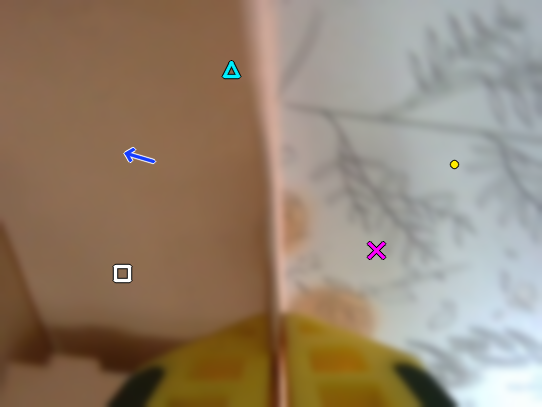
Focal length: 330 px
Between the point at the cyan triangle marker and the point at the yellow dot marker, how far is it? Measured point to point, the point at the yellow dot marker and the point at the cyan triangle marker are 6.1 centimeters apart.
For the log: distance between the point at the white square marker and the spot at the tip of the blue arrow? Going straight from the point at the white square marker to the spot at the tip of the blue arrow covers 4.4 centimeters.
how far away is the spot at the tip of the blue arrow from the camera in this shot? The camera is separated from the spot at the tip of the blue arrow by 9.6 centimeters.
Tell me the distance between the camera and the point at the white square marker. From the viewpoint of this photo, the point at the white square marker is 11.4 centimeters away.
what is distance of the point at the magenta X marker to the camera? The estimated depth of the point at the magenta X marker from the camera is 9.7 centimeters.
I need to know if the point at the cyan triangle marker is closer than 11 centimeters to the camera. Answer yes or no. yes
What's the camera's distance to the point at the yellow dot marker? The z-distance from the camera to the point at the yellow dot marker is 8.3 centimeters.
